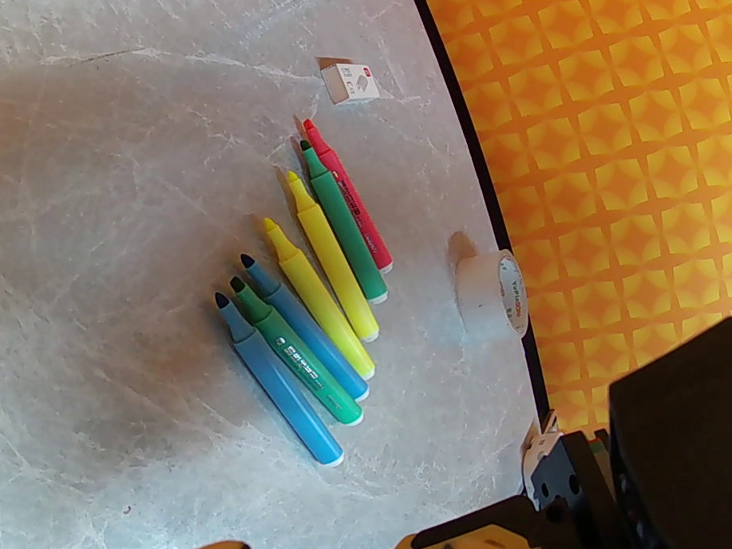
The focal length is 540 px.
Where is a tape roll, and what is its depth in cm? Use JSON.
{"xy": [491, 287], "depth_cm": 49.1}
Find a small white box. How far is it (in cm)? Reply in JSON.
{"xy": [349, 83], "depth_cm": 39.6}
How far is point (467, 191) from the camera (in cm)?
59.6
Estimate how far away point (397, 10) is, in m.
0.553
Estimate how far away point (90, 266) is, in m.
0.214
